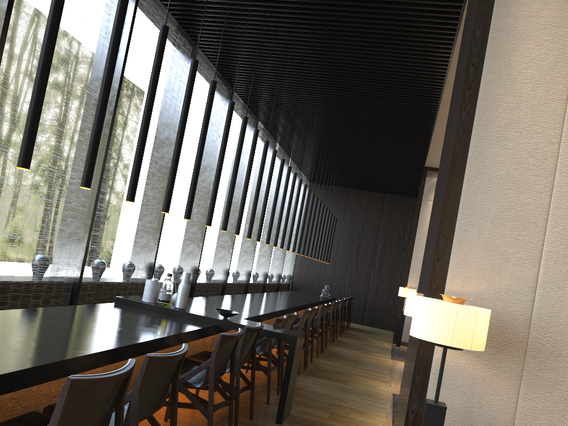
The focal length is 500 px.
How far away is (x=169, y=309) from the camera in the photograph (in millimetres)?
4543

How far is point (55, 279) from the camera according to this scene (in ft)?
15.4

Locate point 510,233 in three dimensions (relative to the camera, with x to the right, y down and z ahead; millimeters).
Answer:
(1288, 120, 2856)

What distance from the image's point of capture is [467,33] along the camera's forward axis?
3495 mm

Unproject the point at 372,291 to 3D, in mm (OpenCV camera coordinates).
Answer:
(2597, 2291, 14587)

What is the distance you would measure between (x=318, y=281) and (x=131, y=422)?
12.9 meters

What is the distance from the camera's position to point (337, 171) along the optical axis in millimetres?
13079

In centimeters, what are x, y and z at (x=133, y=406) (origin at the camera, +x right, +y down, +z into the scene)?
(-70, 89, 227)

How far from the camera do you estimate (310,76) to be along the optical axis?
7.02m

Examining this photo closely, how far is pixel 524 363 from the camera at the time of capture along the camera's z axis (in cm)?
275

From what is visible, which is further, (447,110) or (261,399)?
(447,110)

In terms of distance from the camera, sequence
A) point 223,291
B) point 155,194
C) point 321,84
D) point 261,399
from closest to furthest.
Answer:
point 261,399 < point 155,194 < point 321,84 < point 223,291

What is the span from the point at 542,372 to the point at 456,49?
14.2ft

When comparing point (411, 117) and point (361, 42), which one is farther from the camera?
point (411, 117)

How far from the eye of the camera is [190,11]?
228 inches

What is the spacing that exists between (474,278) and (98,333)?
233cm

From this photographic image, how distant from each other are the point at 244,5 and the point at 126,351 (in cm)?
392

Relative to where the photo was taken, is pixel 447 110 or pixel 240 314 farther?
pixel 447 110

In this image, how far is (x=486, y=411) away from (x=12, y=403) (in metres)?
2.57

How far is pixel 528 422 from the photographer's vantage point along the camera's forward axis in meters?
2.70

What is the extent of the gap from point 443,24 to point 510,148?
8.54 feet

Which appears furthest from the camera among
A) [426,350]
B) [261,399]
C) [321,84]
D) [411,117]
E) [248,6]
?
[411,117]

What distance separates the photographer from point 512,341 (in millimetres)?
2774
